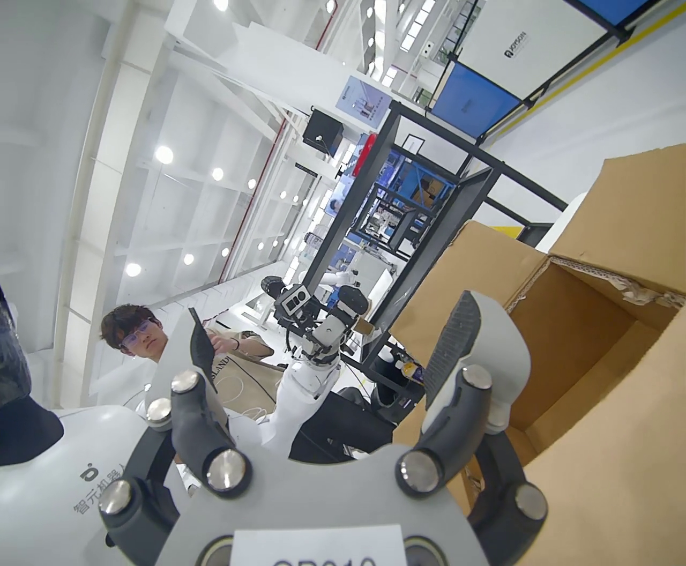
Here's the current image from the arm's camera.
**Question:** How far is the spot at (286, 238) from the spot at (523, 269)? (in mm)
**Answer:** 6047

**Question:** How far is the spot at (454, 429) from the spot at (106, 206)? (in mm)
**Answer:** 3881

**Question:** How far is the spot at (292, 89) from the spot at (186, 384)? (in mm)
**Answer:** 3655

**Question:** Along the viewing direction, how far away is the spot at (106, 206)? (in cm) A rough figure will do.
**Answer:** 283

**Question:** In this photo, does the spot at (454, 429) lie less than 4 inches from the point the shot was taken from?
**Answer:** yes

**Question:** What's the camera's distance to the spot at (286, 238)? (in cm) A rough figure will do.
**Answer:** 615

